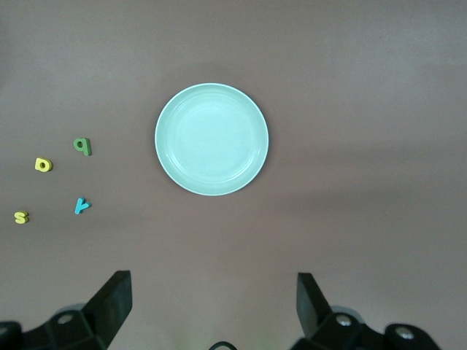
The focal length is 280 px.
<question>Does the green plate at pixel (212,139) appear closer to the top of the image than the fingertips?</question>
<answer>Yes.</answer>
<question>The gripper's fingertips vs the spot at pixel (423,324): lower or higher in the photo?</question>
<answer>The gripper's fingertips are higher in the photo.</answer>
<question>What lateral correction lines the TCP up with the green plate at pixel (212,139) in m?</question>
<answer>Roughly 0.027 m to the left for the green plate at pixel (212,139).</answer>
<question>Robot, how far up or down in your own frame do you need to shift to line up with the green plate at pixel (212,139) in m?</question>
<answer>Looks like 0.085 m up.</answer>
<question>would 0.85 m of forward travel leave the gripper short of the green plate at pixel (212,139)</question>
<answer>no</answer>
